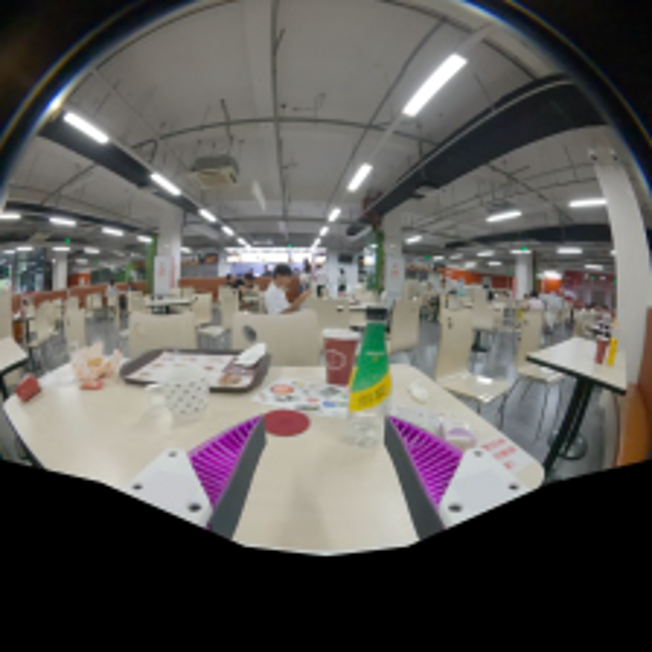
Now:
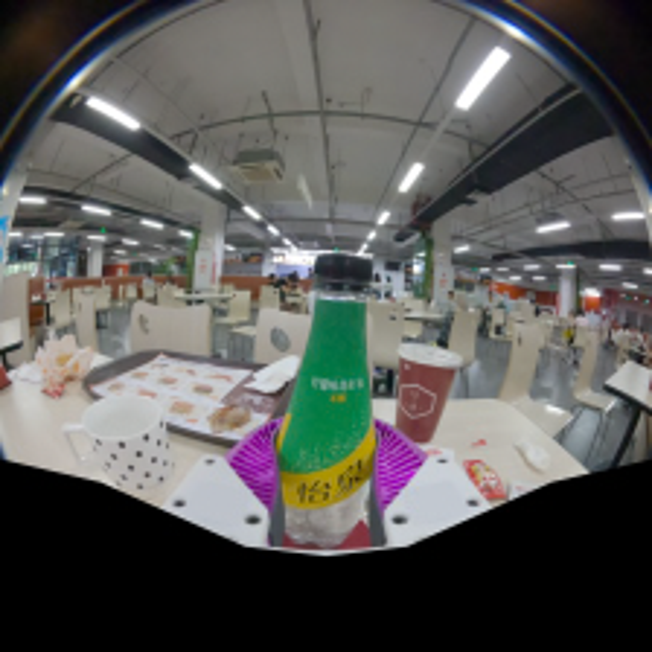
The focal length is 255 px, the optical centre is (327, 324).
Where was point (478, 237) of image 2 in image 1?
[429, 228]
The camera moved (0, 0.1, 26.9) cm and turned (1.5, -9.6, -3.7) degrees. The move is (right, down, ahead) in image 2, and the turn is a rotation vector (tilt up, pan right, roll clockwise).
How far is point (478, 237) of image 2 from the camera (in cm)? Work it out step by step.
In image 1: (429, 228)
Lens distortion: too large to triangulate
Depth by eye ≈ 620.8 cm
